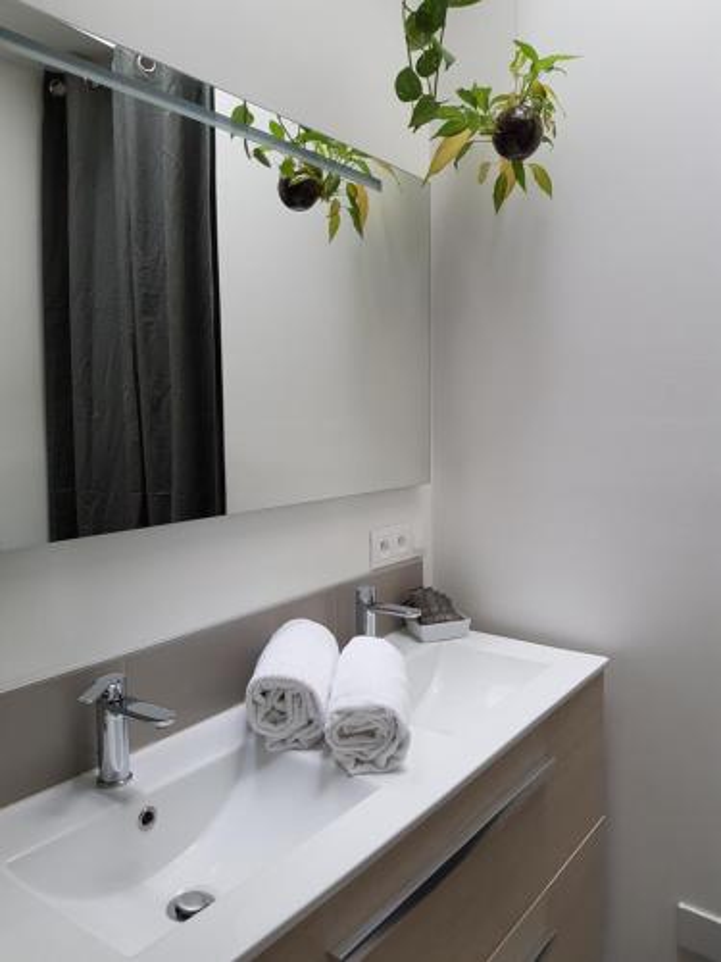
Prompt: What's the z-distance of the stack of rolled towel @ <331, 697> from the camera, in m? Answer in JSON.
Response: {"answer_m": 1.407}

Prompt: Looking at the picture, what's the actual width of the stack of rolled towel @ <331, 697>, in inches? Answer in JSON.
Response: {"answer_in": 9.2}

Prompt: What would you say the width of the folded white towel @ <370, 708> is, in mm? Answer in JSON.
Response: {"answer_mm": 108}

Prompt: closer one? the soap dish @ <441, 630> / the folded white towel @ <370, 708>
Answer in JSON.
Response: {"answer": "folded white towel"}

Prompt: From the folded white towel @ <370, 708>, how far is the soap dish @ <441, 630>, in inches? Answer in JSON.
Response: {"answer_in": 21.4}

